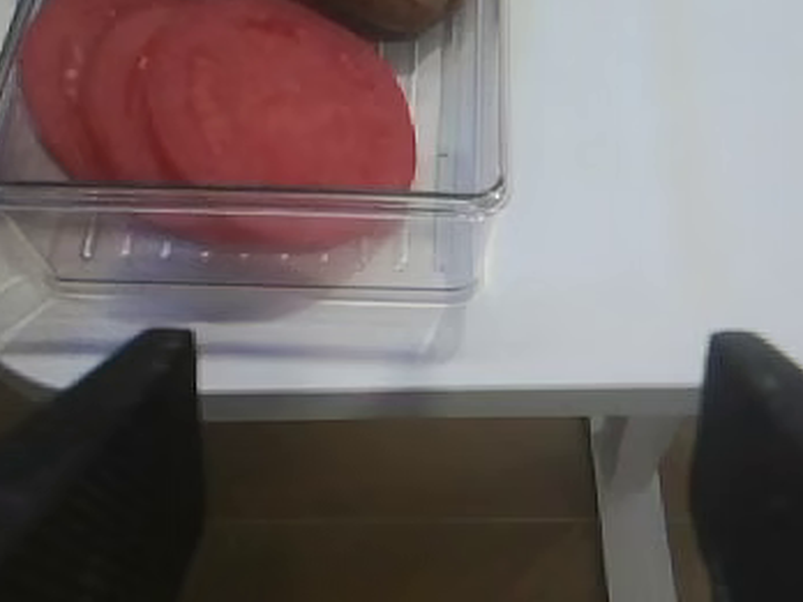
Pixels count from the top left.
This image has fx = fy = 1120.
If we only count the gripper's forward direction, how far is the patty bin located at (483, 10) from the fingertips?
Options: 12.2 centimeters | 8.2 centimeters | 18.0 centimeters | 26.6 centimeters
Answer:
26.6 centimeters
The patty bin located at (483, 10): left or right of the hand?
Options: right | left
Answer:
right
